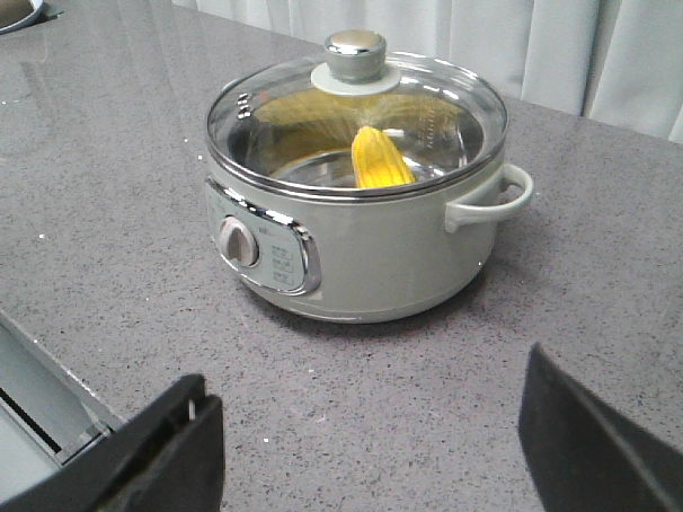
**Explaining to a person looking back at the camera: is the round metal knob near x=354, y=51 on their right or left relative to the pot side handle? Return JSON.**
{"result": "right"}

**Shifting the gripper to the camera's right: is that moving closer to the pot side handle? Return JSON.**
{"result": "yes"}

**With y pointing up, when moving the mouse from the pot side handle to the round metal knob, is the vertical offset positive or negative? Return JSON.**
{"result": "positive"}

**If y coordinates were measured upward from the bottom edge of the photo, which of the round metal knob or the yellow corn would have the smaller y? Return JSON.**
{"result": "the yellow corn"}

